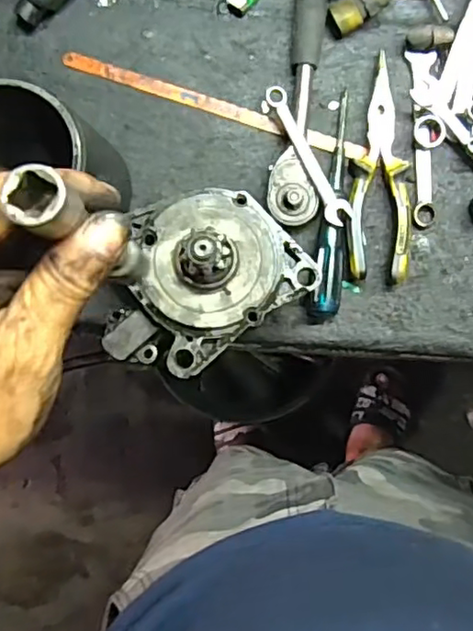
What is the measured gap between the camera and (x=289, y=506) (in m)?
0.525

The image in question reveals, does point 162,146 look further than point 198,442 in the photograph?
No

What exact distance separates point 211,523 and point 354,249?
265 mm

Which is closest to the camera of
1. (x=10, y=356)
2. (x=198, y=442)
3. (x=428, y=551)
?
(x=10, y=356)

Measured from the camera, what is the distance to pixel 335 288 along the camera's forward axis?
474mm

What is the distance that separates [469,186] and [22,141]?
0.377 metres

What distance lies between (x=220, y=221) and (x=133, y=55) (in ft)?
0.618

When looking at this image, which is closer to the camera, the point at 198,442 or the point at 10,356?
the point at 10,356

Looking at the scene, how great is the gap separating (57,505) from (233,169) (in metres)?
1.042

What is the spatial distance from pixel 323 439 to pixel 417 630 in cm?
103.6

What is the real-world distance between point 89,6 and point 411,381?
0.995 meters

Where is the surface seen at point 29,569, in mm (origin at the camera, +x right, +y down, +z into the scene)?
(-402, 499, 1340)

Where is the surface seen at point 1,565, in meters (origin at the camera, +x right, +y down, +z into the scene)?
(-0.458, 0.490, 1.345)

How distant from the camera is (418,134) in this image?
48.6 cm

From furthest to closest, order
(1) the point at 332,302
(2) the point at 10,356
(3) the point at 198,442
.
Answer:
(3) the point at 198,442, (1) the point at 332,302, (2) the point at 10,356

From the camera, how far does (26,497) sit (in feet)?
4.535

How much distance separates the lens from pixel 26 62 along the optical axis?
51.5cm

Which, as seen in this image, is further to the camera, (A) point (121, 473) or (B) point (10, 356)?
(A) point (121, 473)

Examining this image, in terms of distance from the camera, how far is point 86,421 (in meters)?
1.343

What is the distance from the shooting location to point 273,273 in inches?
17.02

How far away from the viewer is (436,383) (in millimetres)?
1247

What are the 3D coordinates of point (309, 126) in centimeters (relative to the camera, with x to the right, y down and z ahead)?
(6.3, -16.4, 49.3)

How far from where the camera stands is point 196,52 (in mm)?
499
